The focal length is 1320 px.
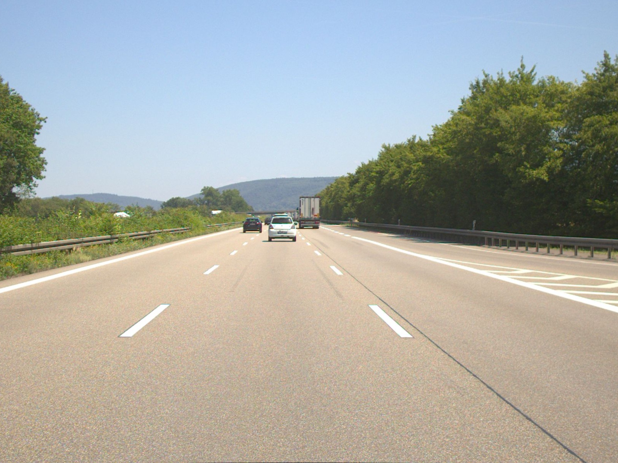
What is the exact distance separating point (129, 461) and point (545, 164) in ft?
207

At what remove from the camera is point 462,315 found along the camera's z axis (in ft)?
66.8

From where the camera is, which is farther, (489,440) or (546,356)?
(546,356)

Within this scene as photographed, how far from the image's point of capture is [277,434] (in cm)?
919

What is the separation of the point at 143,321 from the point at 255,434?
9.75m

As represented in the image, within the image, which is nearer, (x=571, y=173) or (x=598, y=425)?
(x=598, y=425)

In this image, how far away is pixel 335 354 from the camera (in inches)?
570

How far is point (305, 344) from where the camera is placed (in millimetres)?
15611

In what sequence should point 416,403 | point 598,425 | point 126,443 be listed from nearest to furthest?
point 126,443
point 598,425
point 416,403

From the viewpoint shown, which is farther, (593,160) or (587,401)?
(593,160)

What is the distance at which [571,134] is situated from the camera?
235 feet

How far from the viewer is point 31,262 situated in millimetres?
34004

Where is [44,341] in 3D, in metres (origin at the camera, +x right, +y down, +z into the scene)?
(-3.16, 1.31, 15.81)

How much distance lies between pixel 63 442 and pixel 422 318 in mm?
11169

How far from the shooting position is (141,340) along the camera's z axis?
1587cm

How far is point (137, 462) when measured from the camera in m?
8.12

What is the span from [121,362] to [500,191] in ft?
219

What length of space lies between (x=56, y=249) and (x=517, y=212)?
4209 centimetres

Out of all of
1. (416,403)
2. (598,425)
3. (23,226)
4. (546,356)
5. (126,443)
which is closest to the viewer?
(126,443)

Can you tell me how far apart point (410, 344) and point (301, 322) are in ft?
11.4

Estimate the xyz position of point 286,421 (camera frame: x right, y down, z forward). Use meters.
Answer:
(-0.17, 1.40, 9.81)

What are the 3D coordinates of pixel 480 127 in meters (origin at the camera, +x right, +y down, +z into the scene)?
(10.18, -6.13, 78.73)

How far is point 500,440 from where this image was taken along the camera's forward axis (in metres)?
9.07
